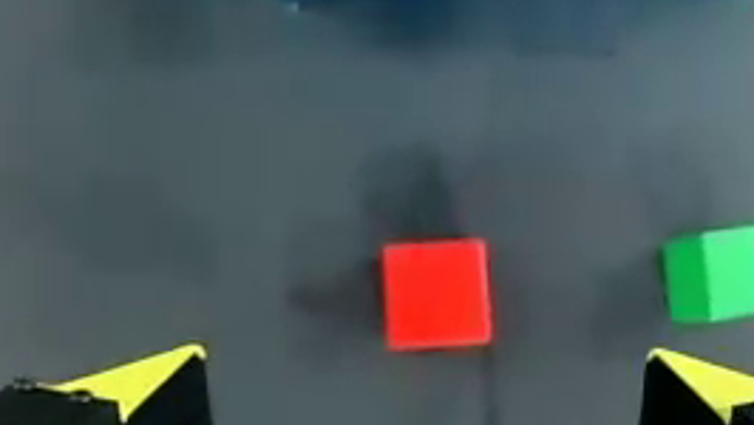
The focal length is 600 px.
Input: Going by the photo, to move the green cube @ (718,273) to where the red cube @ (435,281) is, would you go right or left?
Output: left
Input: Would the red cube @ (435,281) turn out narrow enough for fingers spreading to 1cm? (yes/no)
Output: no
